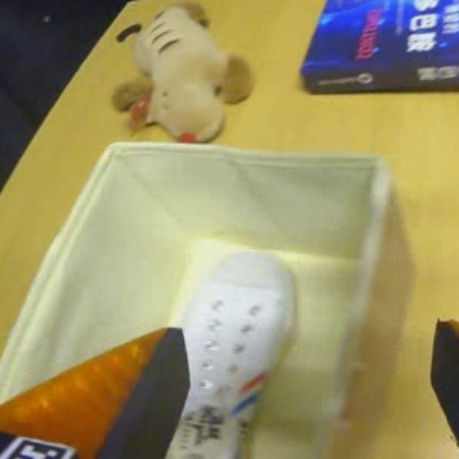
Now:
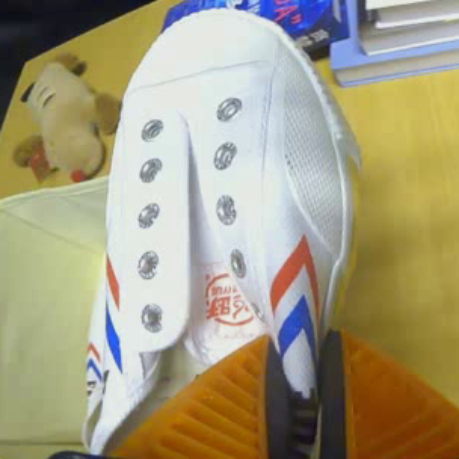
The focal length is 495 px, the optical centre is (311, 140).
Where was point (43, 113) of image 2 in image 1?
[157, 59]
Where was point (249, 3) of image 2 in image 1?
[448, 11]
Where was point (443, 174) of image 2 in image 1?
out of view
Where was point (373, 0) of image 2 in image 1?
out of view
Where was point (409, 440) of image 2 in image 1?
on the gripper
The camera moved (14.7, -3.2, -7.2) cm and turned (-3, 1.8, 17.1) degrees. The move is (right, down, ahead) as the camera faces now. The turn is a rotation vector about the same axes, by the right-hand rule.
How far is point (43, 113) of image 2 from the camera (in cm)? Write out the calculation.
Match in image 1: (157, 59)
Lens distortion: too large to triangulate
Depth by eye ≈ 62.9 cm
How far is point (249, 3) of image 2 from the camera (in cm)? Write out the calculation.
Match in image 1: (448, 11)
Lens distortion: too large to triangulate
Depth by eye ≈ 57.0 cm
